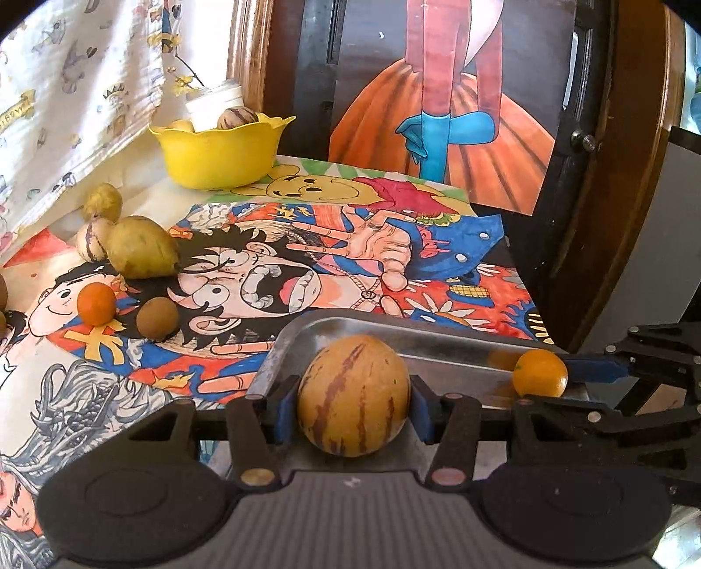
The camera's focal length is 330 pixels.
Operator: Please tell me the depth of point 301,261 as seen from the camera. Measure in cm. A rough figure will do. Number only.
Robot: 28
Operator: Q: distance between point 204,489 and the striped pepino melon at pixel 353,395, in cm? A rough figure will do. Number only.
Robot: 7
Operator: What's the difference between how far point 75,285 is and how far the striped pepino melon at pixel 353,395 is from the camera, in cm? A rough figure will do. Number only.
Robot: 10
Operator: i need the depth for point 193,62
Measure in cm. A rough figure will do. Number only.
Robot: 42
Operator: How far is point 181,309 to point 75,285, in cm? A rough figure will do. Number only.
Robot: 13
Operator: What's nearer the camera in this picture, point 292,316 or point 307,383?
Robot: point 307,383
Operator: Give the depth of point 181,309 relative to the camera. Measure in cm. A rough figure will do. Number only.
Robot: 21
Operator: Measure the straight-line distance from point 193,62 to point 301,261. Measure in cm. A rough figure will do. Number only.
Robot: 50
